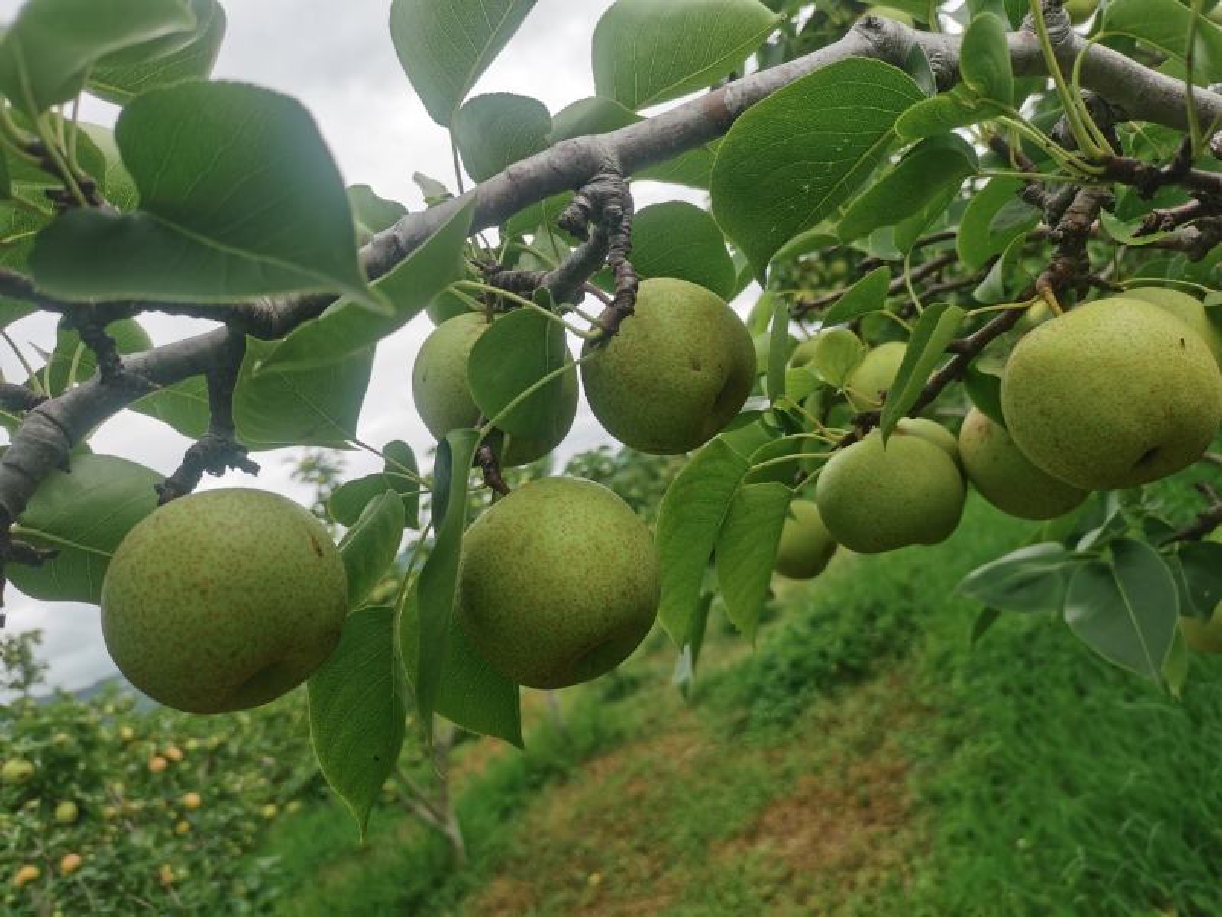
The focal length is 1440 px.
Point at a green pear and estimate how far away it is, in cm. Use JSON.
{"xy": [222, 601], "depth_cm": 46.5}
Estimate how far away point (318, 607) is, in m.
0.48
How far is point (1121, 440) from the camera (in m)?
0.55
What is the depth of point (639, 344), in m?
0.54
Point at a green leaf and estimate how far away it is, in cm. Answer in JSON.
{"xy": [211, 205], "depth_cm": 38.5}
